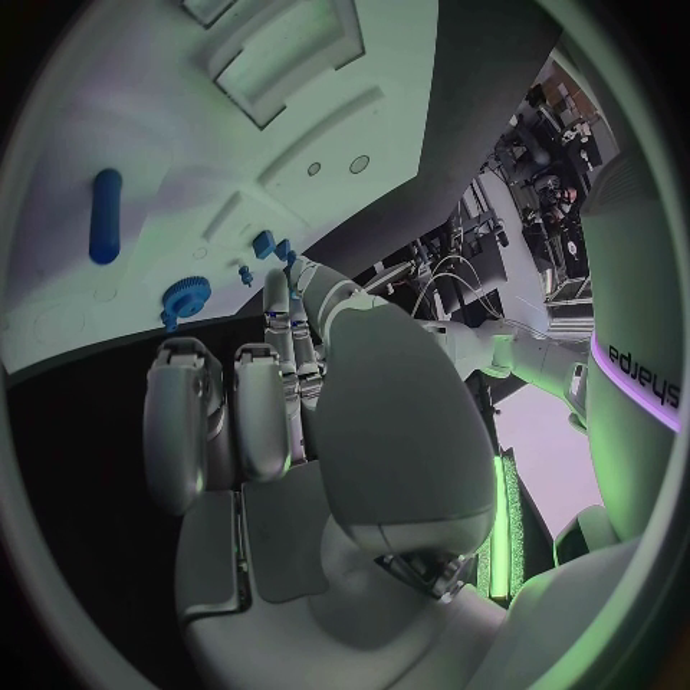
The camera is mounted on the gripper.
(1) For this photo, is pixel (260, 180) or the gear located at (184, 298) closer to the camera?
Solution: Pixel (260, 180)
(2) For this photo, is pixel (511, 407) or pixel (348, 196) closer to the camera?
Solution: Pixel (348, 196)
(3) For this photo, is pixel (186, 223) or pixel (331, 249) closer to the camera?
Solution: Pixel (186, 223)
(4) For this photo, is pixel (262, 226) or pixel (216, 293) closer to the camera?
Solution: Pixel (262, 226)
